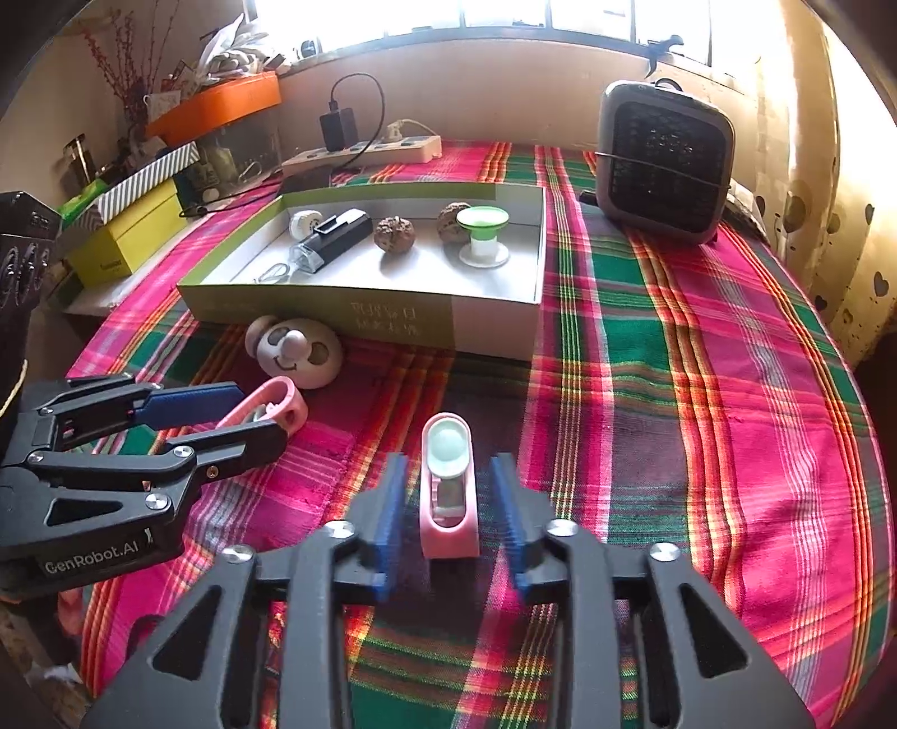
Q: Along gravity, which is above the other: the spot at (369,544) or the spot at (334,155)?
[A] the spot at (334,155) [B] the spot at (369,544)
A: [B]
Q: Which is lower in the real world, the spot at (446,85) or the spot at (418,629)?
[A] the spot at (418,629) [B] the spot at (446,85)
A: [A]
